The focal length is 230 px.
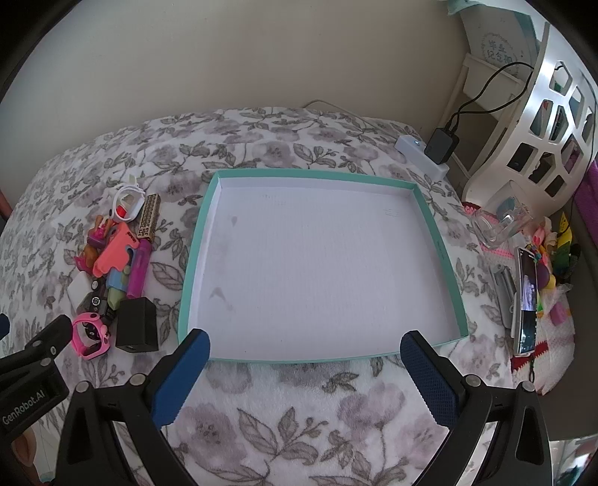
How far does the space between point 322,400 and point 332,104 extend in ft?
1.838

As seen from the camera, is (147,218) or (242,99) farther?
(242,99)

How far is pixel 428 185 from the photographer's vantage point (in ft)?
1.190

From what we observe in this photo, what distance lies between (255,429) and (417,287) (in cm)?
23.6

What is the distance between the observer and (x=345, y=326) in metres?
0.226

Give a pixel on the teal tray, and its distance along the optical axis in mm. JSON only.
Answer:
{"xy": [437, 239], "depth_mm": 267}

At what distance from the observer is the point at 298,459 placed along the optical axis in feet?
0.511

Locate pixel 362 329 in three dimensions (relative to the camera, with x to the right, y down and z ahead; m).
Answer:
(0.061, 0.068, 0.226)

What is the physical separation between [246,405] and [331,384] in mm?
82

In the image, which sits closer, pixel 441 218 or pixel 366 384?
pixel 366 384

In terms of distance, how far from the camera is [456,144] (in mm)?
319

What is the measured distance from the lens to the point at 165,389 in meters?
0.061

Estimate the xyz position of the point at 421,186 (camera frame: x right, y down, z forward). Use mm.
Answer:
(212, -138, 357)

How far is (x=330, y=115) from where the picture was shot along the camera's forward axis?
1.481 ft

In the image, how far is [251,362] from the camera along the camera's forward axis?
184mm

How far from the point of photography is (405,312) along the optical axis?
238 millimetres

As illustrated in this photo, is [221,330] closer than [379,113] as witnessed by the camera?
Yes

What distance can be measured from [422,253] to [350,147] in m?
0.239
